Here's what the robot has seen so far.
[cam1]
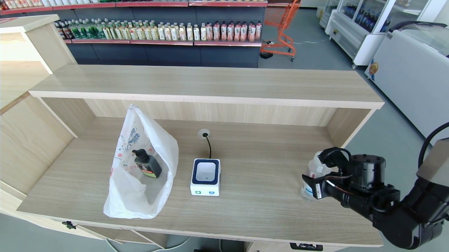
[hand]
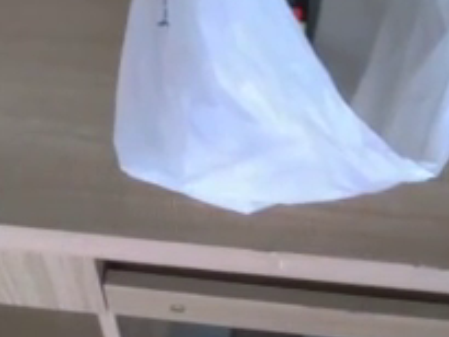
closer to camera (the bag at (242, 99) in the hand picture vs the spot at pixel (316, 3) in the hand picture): the bag at (242, 99) in the hand picture
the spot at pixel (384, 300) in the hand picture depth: 20.3 inches
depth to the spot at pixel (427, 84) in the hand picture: 16.1 inches
